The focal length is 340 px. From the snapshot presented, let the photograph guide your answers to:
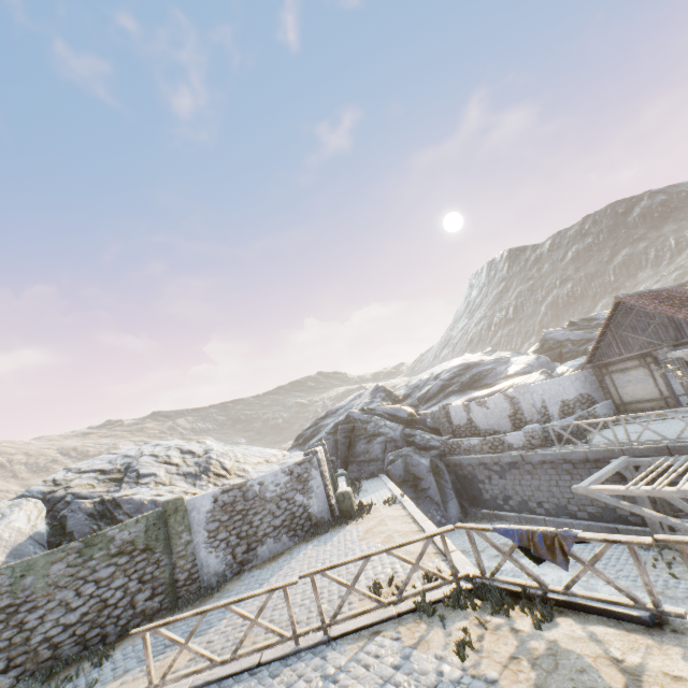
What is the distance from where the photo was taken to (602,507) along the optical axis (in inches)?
558

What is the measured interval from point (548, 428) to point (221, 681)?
15207 millimetres

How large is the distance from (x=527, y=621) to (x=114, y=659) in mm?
10020

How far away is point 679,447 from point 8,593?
20884 mm

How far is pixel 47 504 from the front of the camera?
15750 mm

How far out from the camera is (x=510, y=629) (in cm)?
571

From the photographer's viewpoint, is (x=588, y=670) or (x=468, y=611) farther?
(x=468, y=611)

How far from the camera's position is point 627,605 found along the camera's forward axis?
5.23 m

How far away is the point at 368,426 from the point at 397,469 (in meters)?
4.13

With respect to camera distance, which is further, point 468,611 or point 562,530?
point 468,611

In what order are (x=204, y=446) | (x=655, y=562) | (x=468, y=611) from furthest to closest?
(x=204, y=446) → (x=655, y=562) → (x=468, y=611)

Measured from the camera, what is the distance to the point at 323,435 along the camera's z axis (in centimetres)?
2884

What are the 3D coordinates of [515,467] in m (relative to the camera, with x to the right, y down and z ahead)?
(8.87, 6.37, 17.80)

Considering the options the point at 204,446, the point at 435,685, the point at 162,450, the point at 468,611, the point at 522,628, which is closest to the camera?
the point at 435,685

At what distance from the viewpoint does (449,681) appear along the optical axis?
199 inches

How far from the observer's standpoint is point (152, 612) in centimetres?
1061

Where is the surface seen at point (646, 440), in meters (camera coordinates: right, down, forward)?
(11.17, 3.55, 12.70)

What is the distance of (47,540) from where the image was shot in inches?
494

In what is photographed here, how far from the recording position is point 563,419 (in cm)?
1766

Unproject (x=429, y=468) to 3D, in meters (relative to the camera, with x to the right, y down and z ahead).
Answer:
(5.26, 7.64, 21.17)

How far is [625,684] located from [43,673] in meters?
12.9

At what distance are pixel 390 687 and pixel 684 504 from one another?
372 inches

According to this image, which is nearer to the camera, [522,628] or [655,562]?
[522,628]
